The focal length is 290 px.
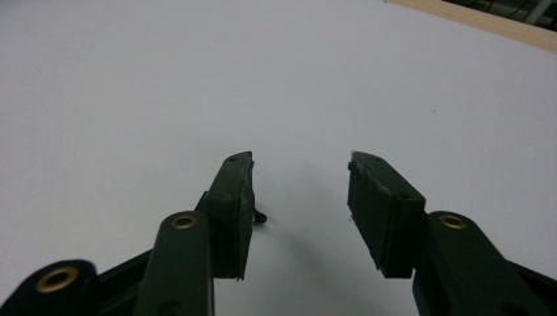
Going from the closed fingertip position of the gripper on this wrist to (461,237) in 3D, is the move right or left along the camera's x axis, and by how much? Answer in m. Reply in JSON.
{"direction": "right", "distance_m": 0.032}

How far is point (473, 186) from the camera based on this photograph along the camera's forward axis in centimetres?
15.3

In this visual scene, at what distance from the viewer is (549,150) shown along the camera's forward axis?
171 millimetres

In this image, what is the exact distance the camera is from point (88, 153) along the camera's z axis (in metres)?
0.15

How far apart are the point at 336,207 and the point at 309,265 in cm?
3.2

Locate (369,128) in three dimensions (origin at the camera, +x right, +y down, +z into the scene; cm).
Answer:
(5.6, -1.8, 17.3)

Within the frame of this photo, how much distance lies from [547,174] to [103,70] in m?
0.28

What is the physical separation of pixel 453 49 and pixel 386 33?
0.176ft

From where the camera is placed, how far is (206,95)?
0.18 m

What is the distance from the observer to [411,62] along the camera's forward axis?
0.699 ft

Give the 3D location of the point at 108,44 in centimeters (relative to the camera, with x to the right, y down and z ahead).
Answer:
(-12.3, -8.2, 20.6)

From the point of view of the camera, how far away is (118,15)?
228 mm

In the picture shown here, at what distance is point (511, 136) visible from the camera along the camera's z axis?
0.577ft

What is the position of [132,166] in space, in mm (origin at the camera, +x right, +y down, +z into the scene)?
(-76, 5, 148)

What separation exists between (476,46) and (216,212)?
0.26 metres

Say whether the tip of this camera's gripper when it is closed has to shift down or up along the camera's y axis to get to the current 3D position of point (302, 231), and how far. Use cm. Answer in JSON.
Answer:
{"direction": "down", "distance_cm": 2.8}

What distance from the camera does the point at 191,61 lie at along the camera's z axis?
0.20 m

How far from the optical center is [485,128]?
7.03 inches

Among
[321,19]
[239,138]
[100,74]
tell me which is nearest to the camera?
[239,138]

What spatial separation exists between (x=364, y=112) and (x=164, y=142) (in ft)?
0.40

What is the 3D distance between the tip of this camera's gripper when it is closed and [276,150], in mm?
49

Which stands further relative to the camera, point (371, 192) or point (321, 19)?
point (321, 19)

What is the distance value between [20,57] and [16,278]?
155mm

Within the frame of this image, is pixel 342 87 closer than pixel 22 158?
No

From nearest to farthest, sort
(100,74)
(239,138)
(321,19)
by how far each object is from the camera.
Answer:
(239,138) < (100,74) < (321,19)

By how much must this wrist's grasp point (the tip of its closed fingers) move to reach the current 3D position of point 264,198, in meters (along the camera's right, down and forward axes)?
(-0.015, 0.014, 0.030)
